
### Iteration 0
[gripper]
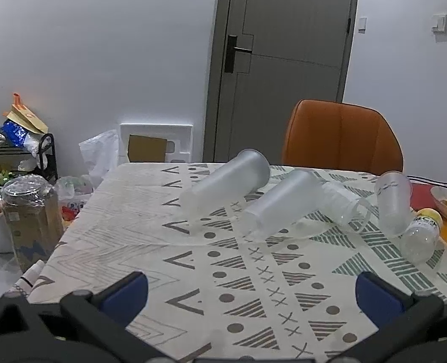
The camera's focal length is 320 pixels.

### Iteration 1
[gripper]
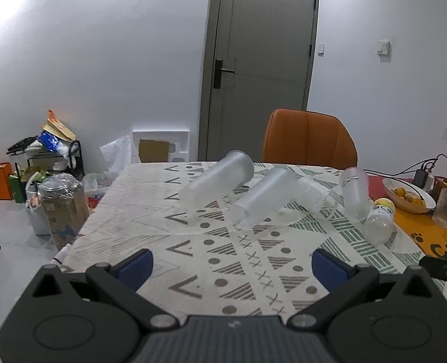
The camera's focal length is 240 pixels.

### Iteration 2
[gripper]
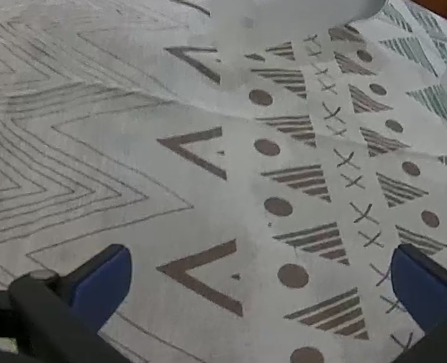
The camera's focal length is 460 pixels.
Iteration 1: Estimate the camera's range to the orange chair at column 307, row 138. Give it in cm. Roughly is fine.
102

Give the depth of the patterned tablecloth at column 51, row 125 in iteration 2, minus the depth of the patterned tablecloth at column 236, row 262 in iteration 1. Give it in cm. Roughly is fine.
-11

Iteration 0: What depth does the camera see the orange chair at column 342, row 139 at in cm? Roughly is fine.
106

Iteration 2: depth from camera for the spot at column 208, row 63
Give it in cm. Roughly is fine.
33

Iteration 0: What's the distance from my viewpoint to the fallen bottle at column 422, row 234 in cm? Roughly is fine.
43

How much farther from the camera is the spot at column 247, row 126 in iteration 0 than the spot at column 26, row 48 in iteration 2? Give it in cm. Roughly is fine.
170

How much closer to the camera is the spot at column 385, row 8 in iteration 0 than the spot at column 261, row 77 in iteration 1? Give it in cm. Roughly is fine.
37

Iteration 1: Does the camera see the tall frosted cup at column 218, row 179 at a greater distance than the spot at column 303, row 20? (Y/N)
N.

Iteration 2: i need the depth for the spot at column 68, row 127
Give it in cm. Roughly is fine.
25

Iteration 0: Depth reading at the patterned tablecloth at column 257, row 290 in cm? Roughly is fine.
38

